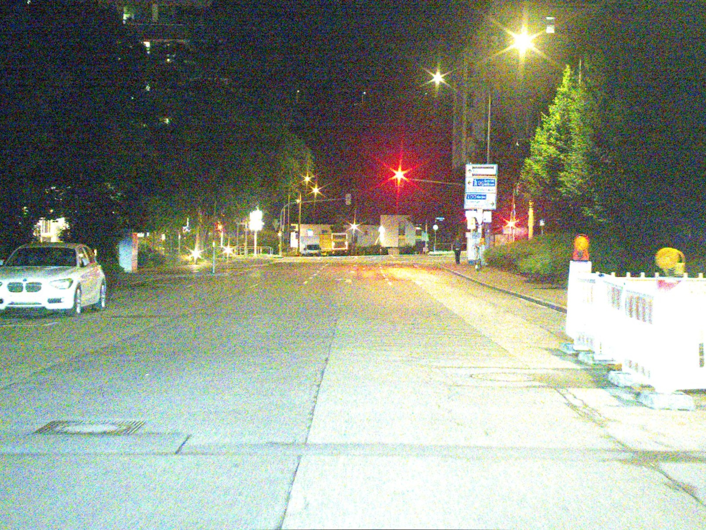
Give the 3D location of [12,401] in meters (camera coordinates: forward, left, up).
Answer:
(14.20, 3.19, -1.27)

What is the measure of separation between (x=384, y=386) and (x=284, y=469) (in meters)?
5.84

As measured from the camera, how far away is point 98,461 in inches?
416

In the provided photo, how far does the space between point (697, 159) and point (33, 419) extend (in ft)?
82.3

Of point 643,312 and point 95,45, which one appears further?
point 95,45

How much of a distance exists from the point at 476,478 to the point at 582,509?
3.82ft

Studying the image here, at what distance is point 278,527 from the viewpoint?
321 inches

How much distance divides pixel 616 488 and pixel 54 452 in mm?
4057

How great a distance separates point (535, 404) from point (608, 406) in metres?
0.74

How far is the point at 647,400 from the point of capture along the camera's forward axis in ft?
49.6

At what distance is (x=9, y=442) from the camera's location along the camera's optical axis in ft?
37.6

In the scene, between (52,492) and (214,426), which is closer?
(52,492)

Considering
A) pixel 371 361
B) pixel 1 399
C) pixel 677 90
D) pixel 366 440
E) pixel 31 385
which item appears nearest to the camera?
pixel 366 440

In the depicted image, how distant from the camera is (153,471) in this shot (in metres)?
10.1

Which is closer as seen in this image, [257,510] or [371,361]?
[257,510]

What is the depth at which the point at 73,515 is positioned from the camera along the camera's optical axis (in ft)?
27.9

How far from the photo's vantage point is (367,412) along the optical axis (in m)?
13.7

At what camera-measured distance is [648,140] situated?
3652 centimetres

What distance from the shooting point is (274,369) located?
58.3ft

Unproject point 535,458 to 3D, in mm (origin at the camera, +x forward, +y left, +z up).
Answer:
(10843, -1307, -1377)

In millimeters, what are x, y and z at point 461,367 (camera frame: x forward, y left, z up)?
(18536, -1330, -1249)

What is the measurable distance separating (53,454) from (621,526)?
4.49m

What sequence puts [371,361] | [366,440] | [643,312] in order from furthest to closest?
[371,361] > [643,312] > [366,440]
